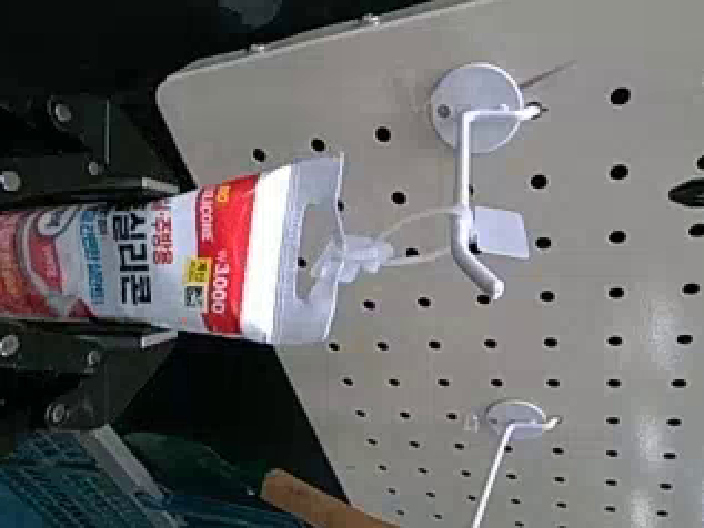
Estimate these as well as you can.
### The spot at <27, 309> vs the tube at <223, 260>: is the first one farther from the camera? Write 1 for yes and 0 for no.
1

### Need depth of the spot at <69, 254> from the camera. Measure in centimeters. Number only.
15

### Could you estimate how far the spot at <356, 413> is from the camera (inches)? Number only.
12

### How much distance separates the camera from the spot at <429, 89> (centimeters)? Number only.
18

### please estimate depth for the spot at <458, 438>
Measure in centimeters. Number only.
29

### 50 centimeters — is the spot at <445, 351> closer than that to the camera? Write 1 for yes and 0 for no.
1

